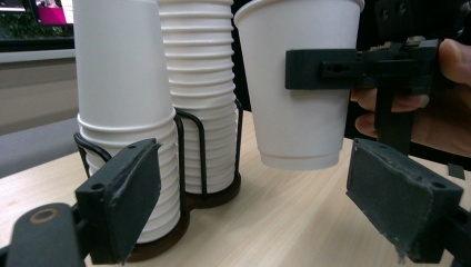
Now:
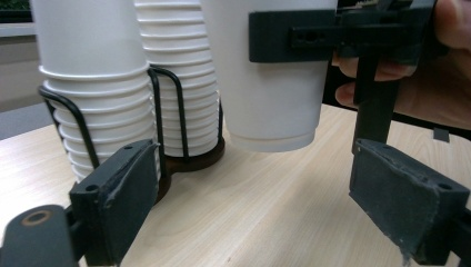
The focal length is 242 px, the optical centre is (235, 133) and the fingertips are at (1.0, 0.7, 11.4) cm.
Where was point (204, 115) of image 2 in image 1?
[222, 154]
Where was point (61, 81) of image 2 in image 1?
[97, 132]
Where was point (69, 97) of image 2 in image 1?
[103, 147]
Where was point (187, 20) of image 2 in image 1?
[211, 68]
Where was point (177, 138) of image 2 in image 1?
[197, 176]
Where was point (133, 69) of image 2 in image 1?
[162, 119]
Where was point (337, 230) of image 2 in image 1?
out of view
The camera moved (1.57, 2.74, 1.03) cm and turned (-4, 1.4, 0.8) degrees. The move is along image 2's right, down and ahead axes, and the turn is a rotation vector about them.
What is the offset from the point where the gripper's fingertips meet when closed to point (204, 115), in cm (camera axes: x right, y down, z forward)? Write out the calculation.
Same point in image 1: (222, 154)
Lens distortion: small
Corrected for the turn = (222, 154) rotated by (4, -1.4, -0.8) degrees = (216, 137)
Disparity in y = 137 − 115 = 22 px
Pixels from centre = 137 − 133 = 4 px
Depth = (focal length × move down − pixels from centre × move ahead) / disparity = (242 × 2.74 − 4 × 1.03) / 22 = (663.08 − 4.12) / 22 = 658.96 / 22 = 30.0 cm
Right of the camera = (x − centre x) × depth / focal length = (204 − 235) × 30.0 / 242 = -3.8 cm
Down from the camera = (y − centre y) × depth / focal length = (115 − 133) × 30.0 / 242 = -2.2 cm
From the fingertips = (right, down, depth) − fingertips = (-3.8, -2.2, 30.0) − (1.0, 0.7, 11.4) = (-4.8, -2.9, 18.6) cm
Would closing now pinch that exact spot? no
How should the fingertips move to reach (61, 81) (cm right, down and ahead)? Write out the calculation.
Same point in image 1: (97, 132)
Lens distortion: small
Corrected for the turn = (97, 132) rotated by (4, -1.4, -0.8) degrees = (89, 117)
Disparity in y = 117 − 81 = 36 px
Pixels from centre = 117 − 133 = -16 px
Depth = (focal length × move down − pixels from centre × move ahead) / disparity = (242 × 2.74 − (-16) × 1.03) / 36 = (663.08 − (-16.48)) / 36 = 679.56 / 36 = 18.9 cm
Right of the camera = (x − centre x) × depth / focal length = (61 − 235) × 18.9 / 242 = -13.6 cm
Down from the camera = (y − centre y) × depth / focal length = (81 − 133) × 18.9 / 242 = -4.1 cm
From the fingertips = (right, down, depth) − fingertips = (-13.6, -4.1, 18.9) − (1.0, 0.7, 11.4) = (-14.6, -4.8, 7.5) cm
Would closing now pinch that exact spot? no
